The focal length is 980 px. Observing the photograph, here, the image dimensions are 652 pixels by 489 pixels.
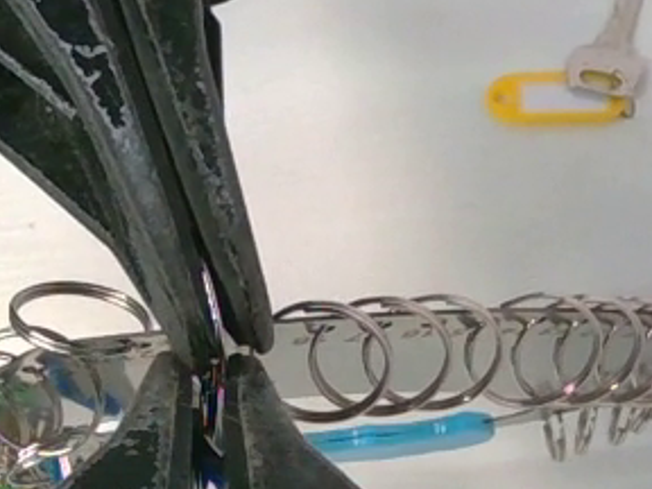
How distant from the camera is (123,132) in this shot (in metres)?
0.125

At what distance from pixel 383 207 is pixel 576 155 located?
0.069 meters

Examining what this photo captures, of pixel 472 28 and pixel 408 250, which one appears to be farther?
pixel 472 28

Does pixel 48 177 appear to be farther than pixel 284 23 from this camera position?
No

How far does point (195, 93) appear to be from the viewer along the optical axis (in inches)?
5.03

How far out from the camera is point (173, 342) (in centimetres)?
13.6

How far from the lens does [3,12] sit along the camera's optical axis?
0.491 feet

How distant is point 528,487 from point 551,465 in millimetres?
10

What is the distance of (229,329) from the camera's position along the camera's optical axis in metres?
0.136

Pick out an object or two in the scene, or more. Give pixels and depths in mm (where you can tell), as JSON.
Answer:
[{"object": "turquoise sleeve", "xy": [395, 438]}, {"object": "yellow key", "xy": [569, 87], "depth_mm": 365}]

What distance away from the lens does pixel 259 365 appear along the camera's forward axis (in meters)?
0.138

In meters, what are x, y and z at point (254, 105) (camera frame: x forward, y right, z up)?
(0.374, -0.028, 0.053)

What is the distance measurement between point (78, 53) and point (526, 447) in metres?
0.224

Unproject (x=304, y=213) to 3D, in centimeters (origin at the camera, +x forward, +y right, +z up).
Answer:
(35.1, -0.9, 1.1)

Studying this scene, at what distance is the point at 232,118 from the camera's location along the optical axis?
0.372 meters

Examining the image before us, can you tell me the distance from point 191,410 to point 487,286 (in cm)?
22.3

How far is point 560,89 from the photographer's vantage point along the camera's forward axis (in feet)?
1.198

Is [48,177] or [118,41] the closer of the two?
[118,41]
